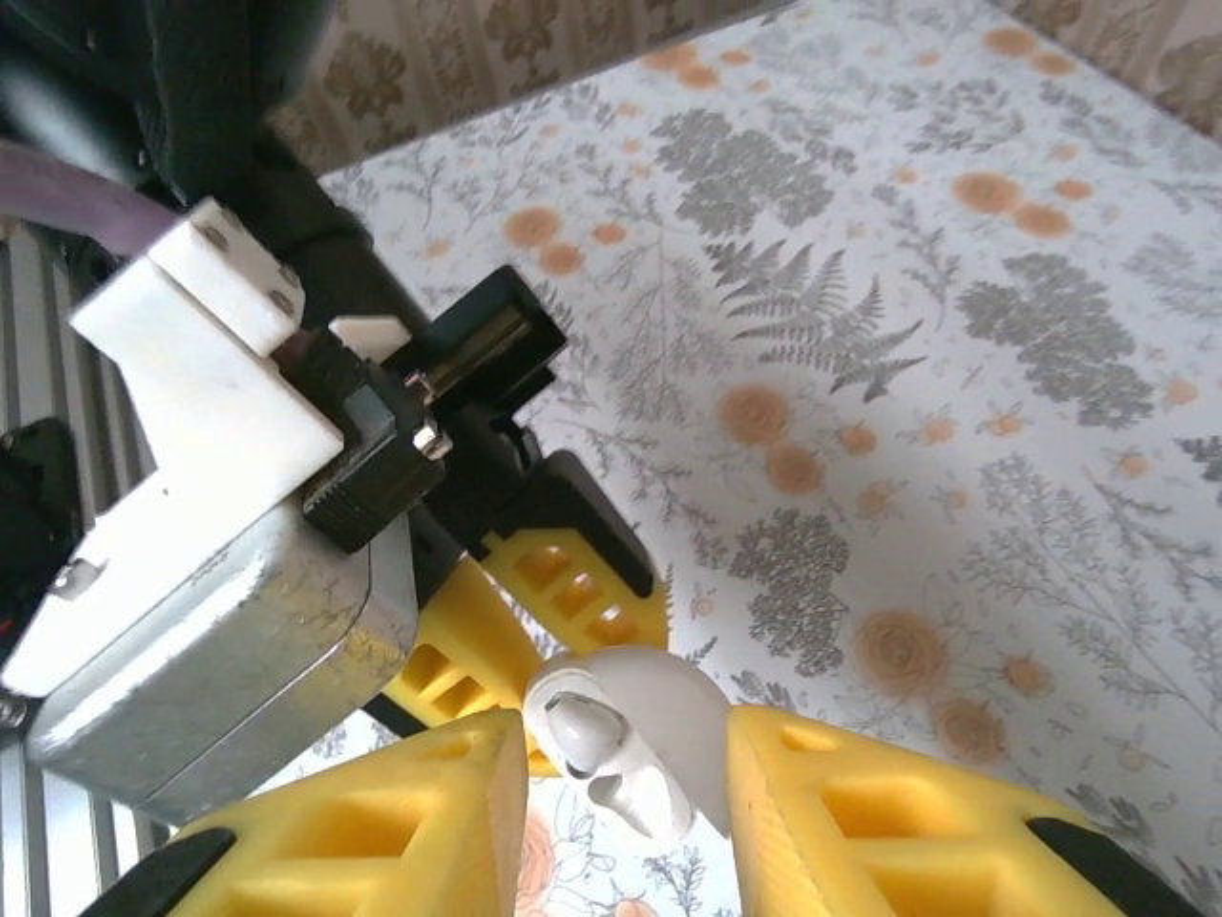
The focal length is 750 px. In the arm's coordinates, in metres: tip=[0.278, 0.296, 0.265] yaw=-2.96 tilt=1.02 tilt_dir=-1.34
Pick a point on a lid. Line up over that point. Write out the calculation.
Lid: at (625, 721)
Where the gripper would land: (655, 828)
Error right in the image ≈ -0.005 m
Error up in the image ≈ 0.020 m
Image right, in the arm's axes = (cos(yaw), sin(yaw)) = (cos(-2.96), sin(-2.96)) = (-0.984, -0.181)
Image up, in the arm's axes = (-sin(yaw), cos(yaw)) = (0.181, -0.984)
Move = error right × image right + error up × image up = -0.005 × (-0.984, -0.181) + 0.020 × (0.181, -0.984) = (0.009, -0.019) m
New position = tip + move = (0.278, 0.296) + (0.009, -0.019) = (0.287, 0.277) m
Distance to move = √(0.009² + (-0.019)²) = 0.021 m
Lined up before moving (within 0.02 m)? 0.021 ≥ 0.02, so no
